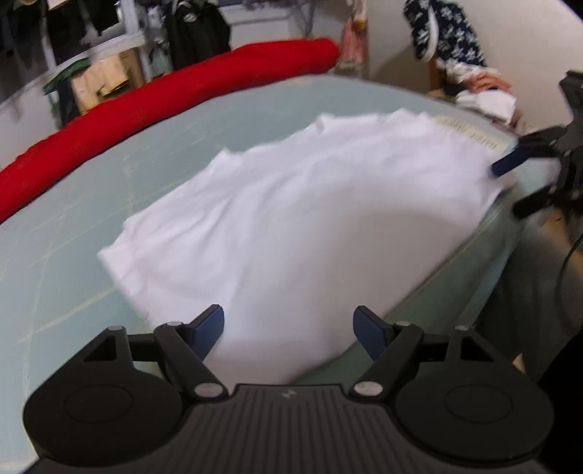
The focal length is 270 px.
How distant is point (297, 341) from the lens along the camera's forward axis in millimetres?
161

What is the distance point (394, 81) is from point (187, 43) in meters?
1.222

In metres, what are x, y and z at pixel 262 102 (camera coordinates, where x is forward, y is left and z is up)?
(0.571, 0.066, 0.323)

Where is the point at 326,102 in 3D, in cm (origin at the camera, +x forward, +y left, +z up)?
(52.1, -7.6, 29.6)

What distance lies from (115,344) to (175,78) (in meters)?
0.750

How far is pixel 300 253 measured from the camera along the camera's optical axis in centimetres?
21.3

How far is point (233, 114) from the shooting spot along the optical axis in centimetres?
52.9

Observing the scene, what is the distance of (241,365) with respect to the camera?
0.152 meters

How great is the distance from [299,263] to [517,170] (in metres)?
0.354

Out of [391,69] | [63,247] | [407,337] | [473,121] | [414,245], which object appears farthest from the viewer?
[391,69]

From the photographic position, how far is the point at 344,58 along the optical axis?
152.7cm

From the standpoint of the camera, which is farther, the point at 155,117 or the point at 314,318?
the point at 155,117

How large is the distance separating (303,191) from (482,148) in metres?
0.298

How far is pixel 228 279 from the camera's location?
202 mm

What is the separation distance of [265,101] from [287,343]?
566mm

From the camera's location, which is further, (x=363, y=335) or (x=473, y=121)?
(x=473, y=121)

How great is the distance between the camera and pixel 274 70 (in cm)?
70.1

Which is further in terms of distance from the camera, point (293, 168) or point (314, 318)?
point (293, 168)

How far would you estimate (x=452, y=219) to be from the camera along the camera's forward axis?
22.0 centimetres

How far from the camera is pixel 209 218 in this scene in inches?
10.44

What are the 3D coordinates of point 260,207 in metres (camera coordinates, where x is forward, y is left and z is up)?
(0.266, 0.030, 0.033)

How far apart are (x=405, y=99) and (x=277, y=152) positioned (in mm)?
391

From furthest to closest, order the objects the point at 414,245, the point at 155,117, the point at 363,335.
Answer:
the point at 155,117
the point at 414,245
the point at 363,335
